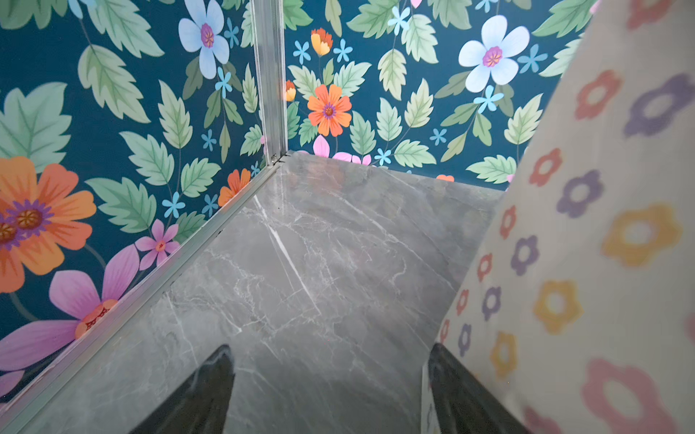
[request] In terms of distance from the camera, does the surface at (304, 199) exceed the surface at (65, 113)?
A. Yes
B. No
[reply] A.
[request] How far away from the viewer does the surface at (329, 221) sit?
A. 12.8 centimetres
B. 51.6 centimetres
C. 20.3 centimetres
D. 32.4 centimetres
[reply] D.
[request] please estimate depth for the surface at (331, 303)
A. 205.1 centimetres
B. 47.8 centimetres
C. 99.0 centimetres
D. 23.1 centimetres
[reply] D.
